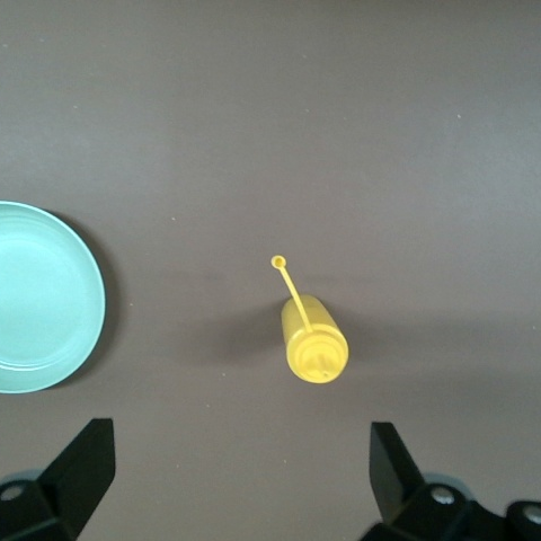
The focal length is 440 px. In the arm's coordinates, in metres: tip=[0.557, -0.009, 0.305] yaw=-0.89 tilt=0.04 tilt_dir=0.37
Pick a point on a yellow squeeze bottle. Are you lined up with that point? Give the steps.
Yellow squeeze bottle: at (318, 349)
Spot straight below the gripper: (258, 305)
Error right in the picture ≈ 0.046 m
Error up in the picture ≈ -0.010 m
Picture right, in the arm's axes = (cos(yaw), sin(yaw)) = (cos(-0.89), sin(-0.89)) = (0.629, -0.777)
Picture up, in the arm's axes = (-sin(yaw), cos(yaw)) = (0.777, 0.629)
Move = error right · picture right + error up · picture up = 0.046 · (0.629, -0.777) + (-0.010) · (0.777, 0.629) = (0.021, -0.042) m
Goal = tip + move = (0.557, -0.009) + (0.021, -0.042) = (0.578, -0.051) m
Length of the move = √(0.021² + (-0.042)²) = 0.047 m
Lined up (within 0.02 m)? 0.047 ≥ 0.02, so no
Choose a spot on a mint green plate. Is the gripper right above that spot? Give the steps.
Mint green plate: at (7, 286)
Spot straight below the gripper: (258, 305)
Error right in the picture ≈ -0.267 m
Error up in the picture ≈ 0.023 m
Picture right, in the arm's axes = (cos(yaw), sin(yaw)) = (cos(-0.89), sin(-0.89)) = (0.629, -0.777)
Picture up, in the arm's axes = (-sin(yaw), cos(yaw)) = (0.777, 0.629)
Move = error right · picture right + error up · picture up = -0.267 · (0.629, -0.777) + 0.023 · (0.777, 0.629) = (-0.150, 0.222) m
Goal = tip + move = (0.557, -0.009) + (-0.150, 0.222) = (0.407, 0.213) m
Length of the move = √((-0.150)² + 0.222²) = 0.268 m
Lined up (within 0.02 m)? 0.268 ≥ 0.02, so no
